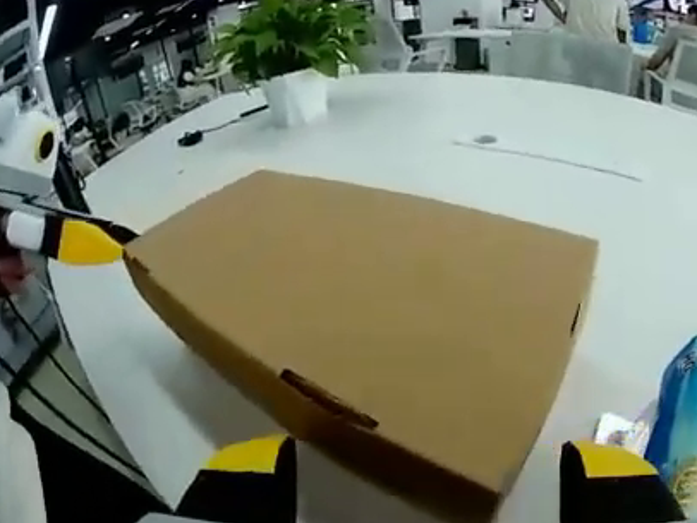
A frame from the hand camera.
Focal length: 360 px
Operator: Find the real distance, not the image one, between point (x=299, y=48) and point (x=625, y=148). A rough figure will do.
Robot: 0.64 metres
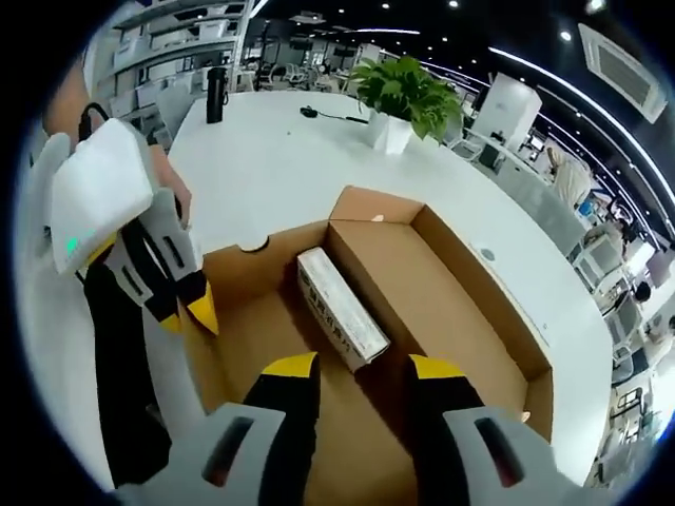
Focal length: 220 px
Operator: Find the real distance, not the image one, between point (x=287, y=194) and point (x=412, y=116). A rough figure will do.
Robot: 0.41 metres
